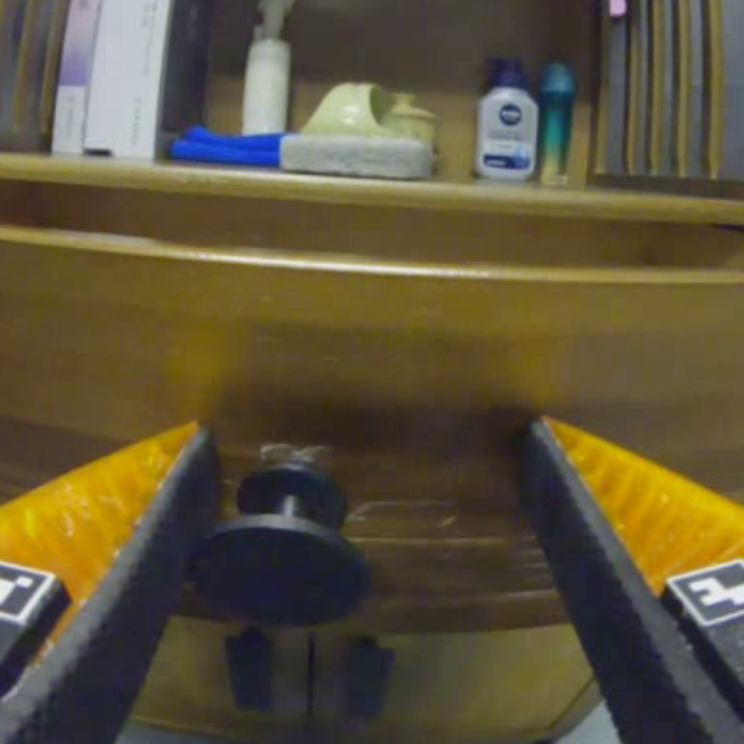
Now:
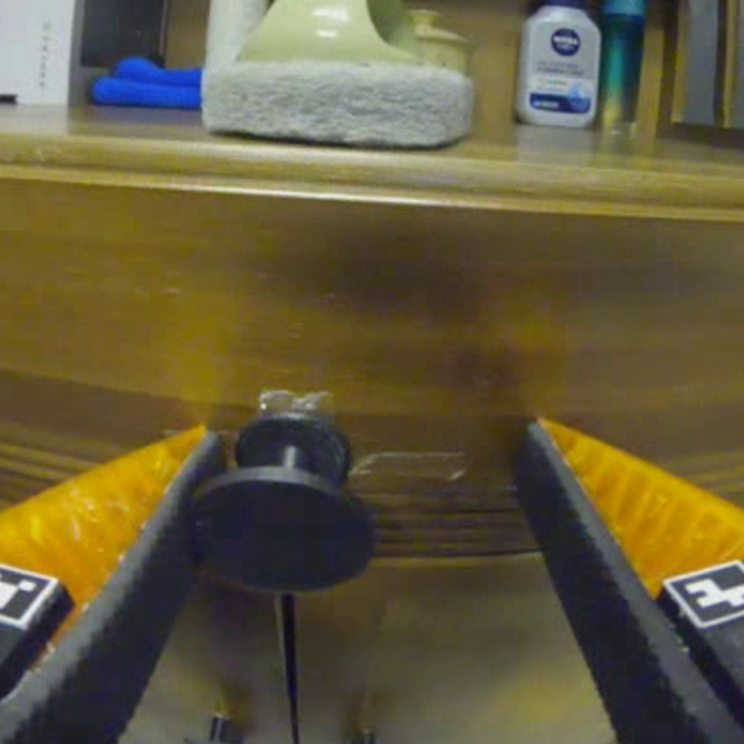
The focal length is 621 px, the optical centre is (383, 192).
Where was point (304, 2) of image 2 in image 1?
[338, 103]
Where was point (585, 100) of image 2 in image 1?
[526, 159]
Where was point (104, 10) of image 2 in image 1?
[174, 89]
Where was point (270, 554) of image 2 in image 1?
moved
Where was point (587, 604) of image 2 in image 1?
on the gripper
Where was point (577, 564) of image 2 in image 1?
on the gripper
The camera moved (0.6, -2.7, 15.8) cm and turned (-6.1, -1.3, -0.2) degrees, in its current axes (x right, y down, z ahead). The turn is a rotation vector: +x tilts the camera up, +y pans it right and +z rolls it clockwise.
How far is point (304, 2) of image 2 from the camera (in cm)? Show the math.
In image 1: (338, 103)
Lens distortion: too large to triangulate
Depth by eye: about 17.0 cm
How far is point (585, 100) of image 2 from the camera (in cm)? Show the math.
In image 1: (526, 159)
Lens distortion: too large to triangulate
Depth by eye: about 44.8 cm
